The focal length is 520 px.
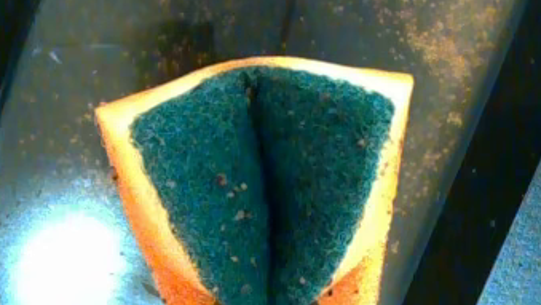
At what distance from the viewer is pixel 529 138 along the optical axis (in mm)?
187

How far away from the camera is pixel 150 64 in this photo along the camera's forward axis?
185 mm

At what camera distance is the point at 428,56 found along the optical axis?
204 millimetres

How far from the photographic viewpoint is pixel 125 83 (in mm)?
184

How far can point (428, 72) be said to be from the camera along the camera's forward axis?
0.205 meters

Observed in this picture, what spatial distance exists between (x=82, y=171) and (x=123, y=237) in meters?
0.029

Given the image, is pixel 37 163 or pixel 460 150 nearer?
pixel 37 163

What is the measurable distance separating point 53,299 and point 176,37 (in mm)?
108

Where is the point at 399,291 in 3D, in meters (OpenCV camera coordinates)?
(0.054, 0.058, 0.220)

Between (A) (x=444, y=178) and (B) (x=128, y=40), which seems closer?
(B) (x=128, y=40)

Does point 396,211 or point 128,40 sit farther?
point 396,211

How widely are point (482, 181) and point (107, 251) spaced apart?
0.145 m

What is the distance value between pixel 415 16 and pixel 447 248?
92mm

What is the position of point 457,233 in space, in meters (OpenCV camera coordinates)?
(0.073, 0.032, 0.205)

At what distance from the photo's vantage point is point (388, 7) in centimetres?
19.7

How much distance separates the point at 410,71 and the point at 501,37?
4.1 centimetres

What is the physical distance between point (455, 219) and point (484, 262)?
2.3 cm

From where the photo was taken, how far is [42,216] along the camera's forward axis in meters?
0.187

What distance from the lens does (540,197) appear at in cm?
23.0

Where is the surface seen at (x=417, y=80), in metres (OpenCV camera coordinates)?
(0.058, -0.029, 0.205)

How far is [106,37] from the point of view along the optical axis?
18.0cm
